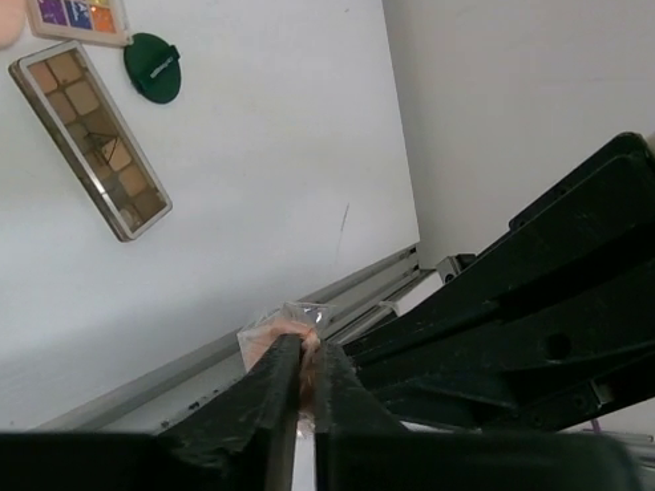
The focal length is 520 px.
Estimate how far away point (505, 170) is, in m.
0.795
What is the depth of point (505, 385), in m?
0.183
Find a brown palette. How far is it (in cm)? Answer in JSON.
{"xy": [57, 78], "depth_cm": 33.3}
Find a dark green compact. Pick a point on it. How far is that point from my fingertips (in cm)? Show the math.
Where the fingertips would meet: at (306, 348), depth ≈ 14.9 cm
Dark green compact: at (152, 60), depth ≈ 39.5 cm
Ahead = object depth − fingertip depth = 39.5 − 14.9 = 24.6 cm
Right of the fingertips ≈ -12.8 cm
Down from the fingertips ≈ -19.2 cm
Total distance = √(ahead² + right² + down²) = √(24.6² + (-12.8)² + (-19.2)²) = 33.7 cm
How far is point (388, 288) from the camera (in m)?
0.758
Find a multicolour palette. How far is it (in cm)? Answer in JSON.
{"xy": [72, 0], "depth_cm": 34.4}
